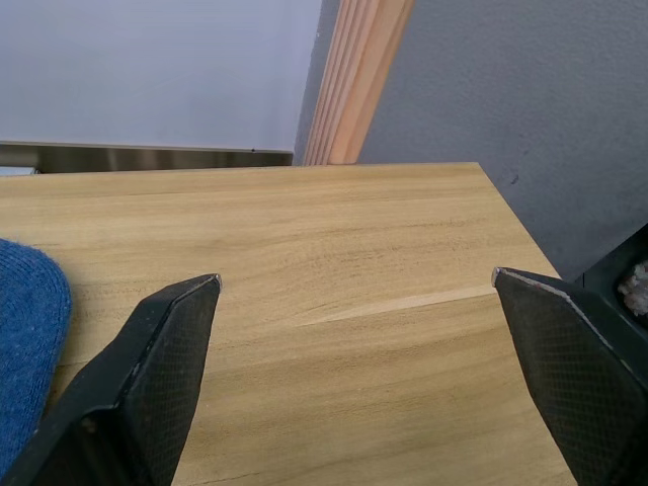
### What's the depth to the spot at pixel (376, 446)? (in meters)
About 0.147 m from the camera.

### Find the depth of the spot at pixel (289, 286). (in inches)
Somewhere near 7.3 in.

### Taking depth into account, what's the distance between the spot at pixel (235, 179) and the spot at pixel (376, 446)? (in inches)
Just about 6.0 in.

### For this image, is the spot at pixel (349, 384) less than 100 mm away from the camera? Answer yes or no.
No.

